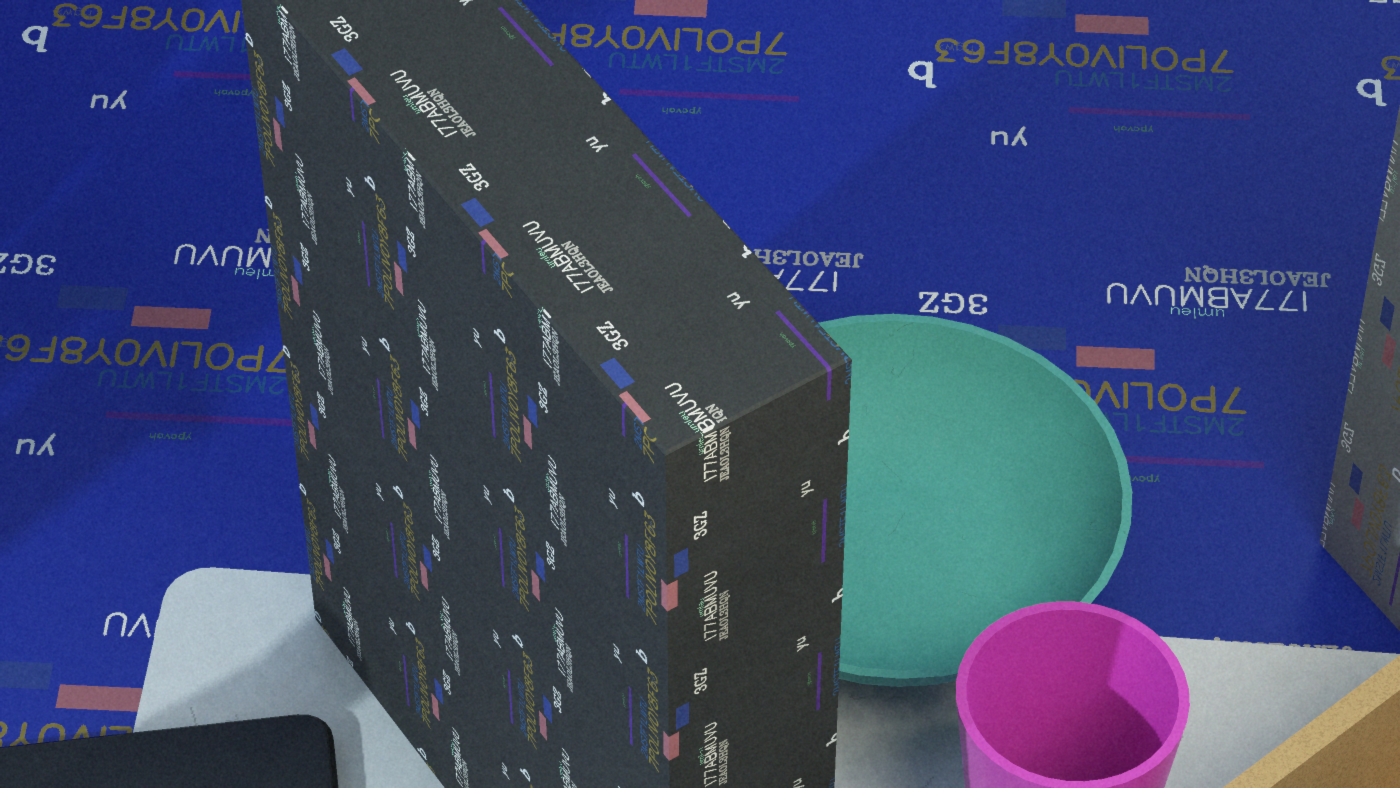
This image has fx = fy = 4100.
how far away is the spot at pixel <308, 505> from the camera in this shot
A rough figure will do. 1.2 metres
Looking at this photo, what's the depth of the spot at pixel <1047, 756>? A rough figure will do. 1.2 metres
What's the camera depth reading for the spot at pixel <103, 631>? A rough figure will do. 1.3 metres
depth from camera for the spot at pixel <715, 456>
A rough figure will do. 1.0 metres
